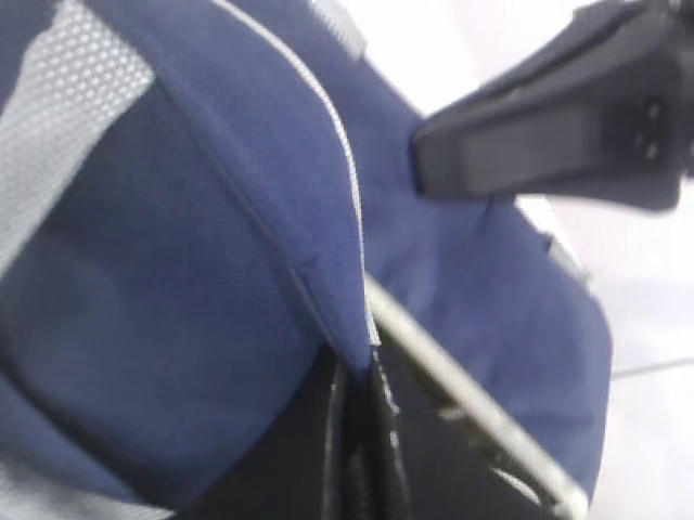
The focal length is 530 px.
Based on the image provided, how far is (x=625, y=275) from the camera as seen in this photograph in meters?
0.85

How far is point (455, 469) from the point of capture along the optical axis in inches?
3.01

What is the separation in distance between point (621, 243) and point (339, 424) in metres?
0.85

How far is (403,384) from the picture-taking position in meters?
0.10

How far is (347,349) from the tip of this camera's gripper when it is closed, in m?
0.02

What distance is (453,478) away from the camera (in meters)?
0.07

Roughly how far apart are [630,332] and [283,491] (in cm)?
94.4

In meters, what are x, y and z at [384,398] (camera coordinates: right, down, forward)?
(0.007, 0.028, 0.095)

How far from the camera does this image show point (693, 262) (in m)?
0.79

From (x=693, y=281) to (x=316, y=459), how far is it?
892 mm

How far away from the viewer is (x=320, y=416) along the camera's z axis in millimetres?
93

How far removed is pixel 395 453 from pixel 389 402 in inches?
0.51

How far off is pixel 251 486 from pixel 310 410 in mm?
23

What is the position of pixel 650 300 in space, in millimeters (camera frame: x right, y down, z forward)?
(478, 92, 850)

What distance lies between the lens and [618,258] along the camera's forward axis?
2.766ft

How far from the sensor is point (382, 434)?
0.09m

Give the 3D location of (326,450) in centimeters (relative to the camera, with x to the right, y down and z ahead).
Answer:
(-0.3, 3.2, 8.4)

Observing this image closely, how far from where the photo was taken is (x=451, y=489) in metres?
0.07
